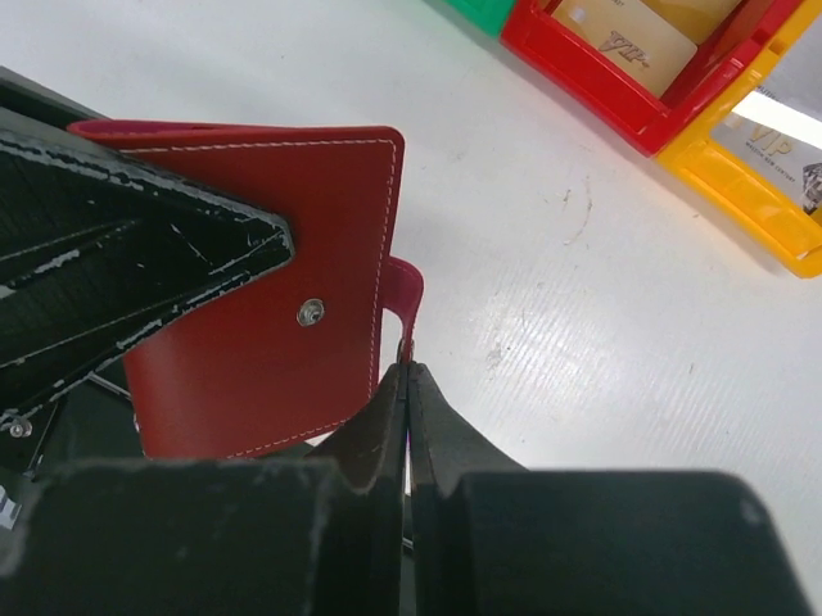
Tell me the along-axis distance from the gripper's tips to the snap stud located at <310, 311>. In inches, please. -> 0.4
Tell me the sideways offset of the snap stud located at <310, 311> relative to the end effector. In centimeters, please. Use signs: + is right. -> -2.8
